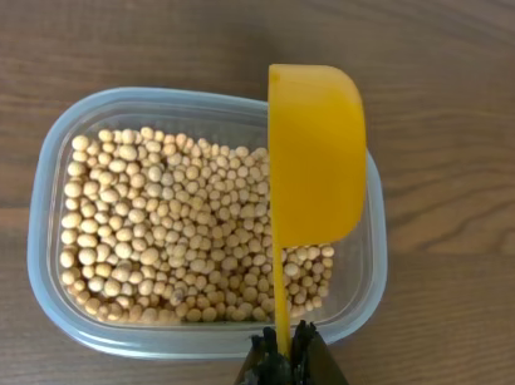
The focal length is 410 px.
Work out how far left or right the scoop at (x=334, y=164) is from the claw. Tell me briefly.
17 millimetres to the right, more or less.

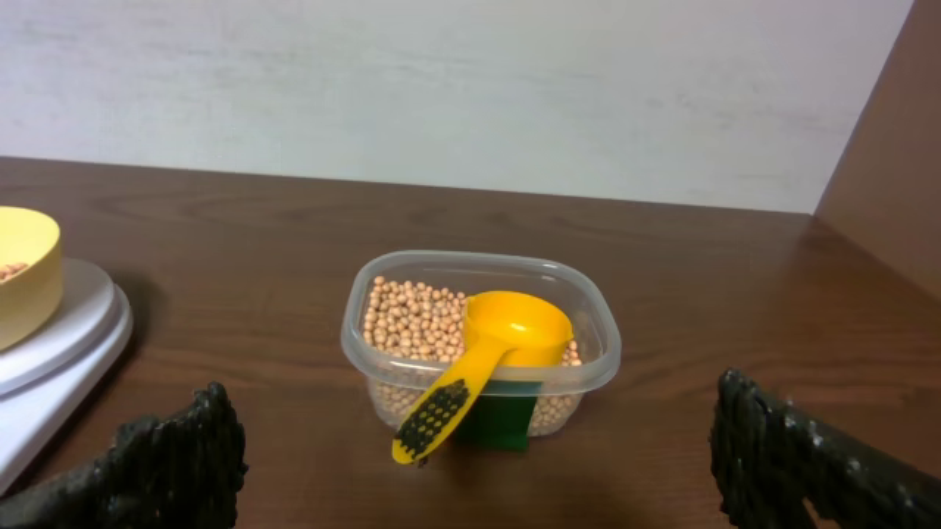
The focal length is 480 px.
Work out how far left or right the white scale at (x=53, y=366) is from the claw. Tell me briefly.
235 millimetres to the left, more or less.

